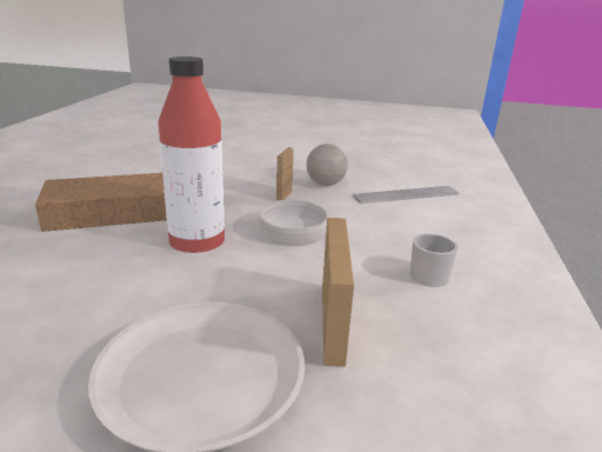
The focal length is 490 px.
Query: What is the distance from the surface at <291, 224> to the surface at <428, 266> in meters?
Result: 0.17
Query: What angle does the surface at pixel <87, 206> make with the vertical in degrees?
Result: 1
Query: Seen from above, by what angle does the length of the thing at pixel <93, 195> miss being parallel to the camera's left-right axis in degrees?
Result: 17
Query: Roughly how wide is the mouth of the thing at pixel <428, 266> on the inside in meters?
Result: 0.04
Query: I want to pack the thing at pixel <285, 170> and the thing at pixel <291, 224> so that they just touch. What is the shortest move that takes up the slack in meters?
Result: 0.04
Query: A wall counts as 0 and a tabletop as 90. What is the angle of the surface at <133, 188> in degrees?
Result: 90
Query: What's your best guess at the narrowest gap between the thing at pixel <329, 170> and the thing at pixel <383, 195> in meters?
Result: 0.03
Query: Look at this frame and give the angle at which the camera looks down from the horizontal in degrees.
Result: 26
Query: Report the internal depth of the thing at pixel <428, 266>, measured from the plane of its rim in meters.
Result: 0.03
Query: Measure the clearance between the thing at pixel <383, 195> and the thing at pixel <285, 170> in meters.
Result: 0.08
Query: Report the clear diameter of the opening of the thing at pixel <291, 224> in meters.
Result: 0.07
